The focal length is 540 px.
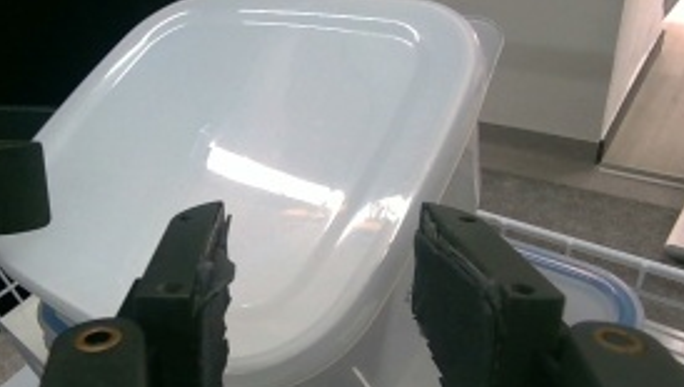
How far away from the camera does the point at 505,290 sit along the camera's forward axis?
0.07 m

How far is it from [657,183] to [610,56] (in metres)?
0.37

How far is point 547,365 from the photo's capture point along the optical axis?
0.07 meters

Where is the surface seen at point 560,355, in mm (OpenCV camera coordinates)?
(28, 21, 73)

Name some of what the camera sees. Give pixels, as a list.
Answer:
- lid (285, 168)

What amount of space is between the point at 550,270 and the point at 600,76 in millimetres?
1533

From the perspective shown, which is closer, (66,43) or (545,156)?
(66,43)

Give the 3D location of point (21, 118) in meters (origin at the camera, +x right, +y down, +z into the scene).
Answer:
(-0.110, -0.026, 0.176)

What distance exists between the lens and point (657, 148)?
1.70 meters

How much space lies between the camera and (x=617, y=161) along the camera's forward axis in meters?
1.67

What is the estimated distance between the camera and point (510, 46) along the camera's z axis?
64.19 inches

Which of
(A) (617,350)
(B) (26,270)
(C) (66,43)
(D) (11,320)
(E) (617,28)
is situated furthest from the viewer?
(E) (617,28)

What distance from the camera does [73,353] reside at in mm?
60

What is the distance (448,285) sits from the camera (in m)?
0.09

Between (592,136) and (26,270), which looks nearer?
(26,270)

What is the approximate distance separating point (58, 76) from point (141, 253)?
47.38 inches

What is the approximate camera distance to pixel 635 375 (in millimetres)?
64

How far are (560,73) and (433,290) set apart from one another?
5.439ft
